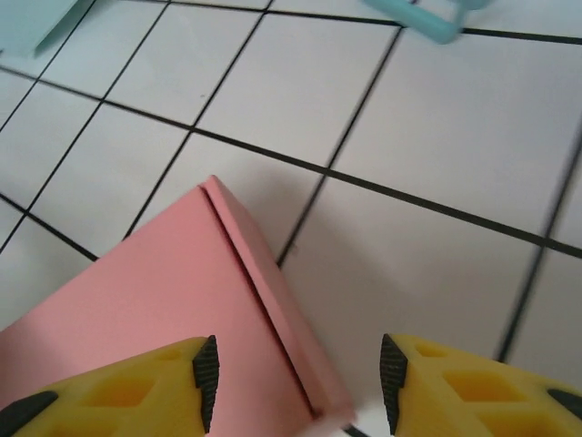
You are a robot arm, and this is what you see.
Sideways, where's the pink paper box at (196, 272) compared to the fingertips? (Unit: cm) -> 3.9 centimeters left to line up with the pink paper box at (196, 272).
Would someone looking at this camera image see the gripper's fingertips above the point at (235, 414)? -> Yes.
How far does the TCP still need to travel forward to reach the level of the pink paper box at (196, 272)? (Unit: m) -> Roughly 0.048 meters ahead of the tips.
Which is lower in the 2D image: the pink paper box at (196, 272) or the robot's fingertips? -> In the 2D image, the robot's fingertips appear lower than the pink paper box at (196, 272).
